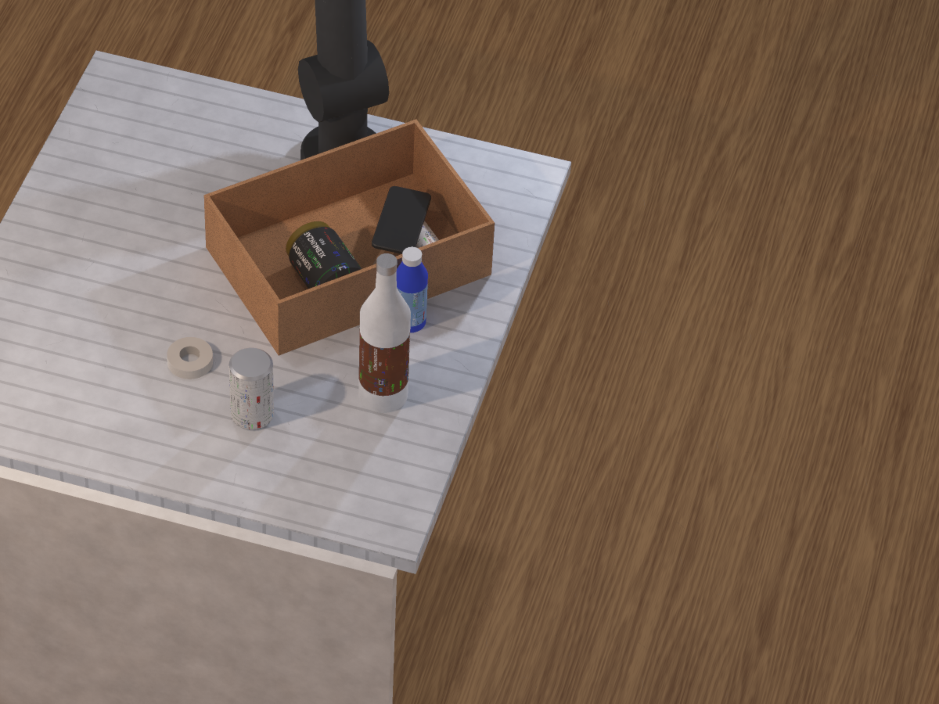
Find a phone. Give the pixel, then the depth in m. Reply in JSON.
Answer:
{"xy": [401, 220], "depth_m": 4.860}

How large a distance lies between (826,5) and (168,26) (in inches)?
55.11

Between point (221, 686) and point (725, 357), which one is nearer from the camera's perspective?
point (221, 686)

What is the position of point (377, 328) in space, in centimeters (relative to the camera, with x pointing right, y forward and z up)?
(-13.7, 454.0, 3.4)

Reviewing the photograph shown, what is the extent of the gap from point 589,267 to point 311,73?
4.177ft

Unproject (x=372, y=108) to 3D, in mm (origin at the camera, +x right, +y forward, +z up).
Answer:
(-198, 6255, 500)

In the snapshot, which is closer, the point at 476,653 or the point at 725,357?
the point at 476,653

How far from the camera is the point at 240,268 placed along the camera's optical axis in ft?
15.643

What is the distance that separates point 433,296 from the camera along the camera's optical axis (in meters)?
4.842

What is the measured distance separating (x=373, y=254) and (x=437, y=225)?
0.123m

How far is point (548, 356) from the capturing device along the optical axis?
5.826m

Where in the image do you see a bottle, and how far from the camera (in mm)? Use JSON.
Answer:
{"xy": [413, 286], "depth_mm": 4711}

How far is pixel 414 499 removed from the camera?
4.571 m

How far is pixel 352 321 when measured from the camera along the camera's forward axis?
4.784m

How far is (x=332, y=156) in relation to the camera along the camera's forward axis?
16.032 feet

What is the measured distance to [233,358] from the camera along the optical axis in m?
4.580

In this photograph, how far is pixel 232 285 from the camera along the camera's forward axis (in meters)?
4.838

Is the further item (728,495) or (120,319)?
(728,495)

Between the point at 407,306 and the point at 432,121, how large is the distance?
5.653 feet
